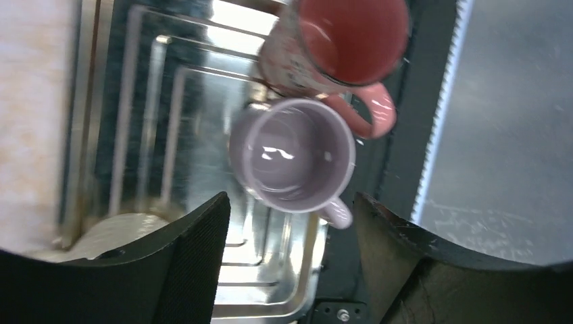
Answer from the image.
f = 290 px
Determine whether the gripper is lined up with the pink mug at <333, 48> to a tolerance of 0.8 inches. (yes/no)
no

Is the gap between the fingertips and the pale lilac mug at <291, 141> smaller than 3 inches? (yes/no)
no

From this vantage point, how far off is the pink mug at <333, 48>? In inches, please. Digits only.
11.4

